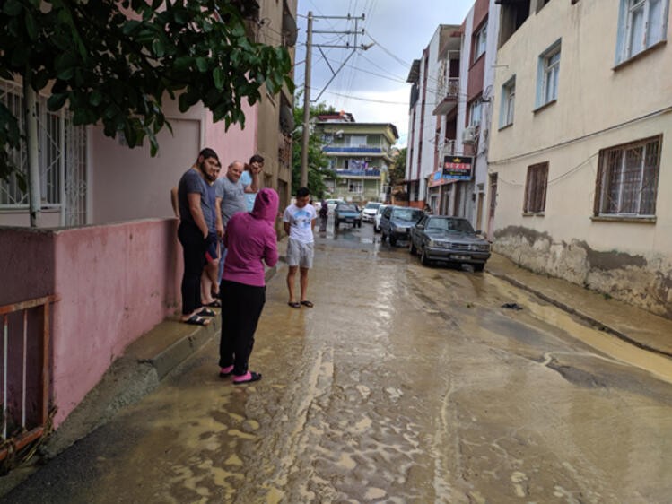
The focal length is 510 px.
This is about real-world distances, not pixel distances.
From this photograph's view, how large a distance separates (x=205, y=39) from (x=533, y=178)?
1324 centimetres

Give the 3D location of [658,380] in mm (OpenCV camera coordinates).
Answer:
(3411, 1360, 5337)

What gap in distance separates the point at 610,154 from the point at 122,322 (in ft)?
33.2

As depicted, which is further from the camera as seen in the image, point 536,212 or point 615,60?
point 536,212

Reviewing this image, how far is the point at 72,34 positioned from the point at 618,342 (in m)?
7.33

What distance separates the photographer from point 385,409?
4.02 meters

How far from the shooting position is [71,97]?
3.12 m

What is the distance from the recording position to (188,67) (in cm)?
341

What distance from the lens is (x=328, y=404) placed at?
4074 mm

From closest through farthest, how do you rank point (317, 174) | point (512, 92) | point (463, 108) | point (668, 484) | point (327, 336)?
point (668, 484) → point (327, 336) → point (512, 92) → point (463, 108) → point (317, 174)

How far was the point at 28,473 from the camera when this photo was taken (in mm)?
2910

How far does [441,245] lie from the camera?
1353cm

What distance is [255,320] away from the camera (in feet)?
14.3

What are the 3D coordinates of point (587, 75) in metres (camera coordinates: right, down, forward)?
(5.78, -4.05, 11.63)

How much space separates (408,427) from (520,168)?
13600 mm

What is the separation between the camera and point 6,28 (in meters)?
2.79

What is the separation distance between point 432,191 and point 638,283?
80.0ft

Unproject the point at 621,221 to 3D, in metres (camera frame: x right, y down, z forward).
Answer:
(5.43, -0.57, 9.61)

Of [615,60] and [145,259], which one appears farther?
[615,60]

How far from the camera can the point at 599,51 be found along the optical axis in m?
11.1

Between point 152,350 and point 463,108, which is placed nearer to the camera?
point 152,350

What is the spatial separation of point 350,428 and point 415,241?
13.1 m

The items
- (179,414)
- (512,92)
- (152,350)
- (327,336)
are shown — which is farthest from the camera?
(512,92)
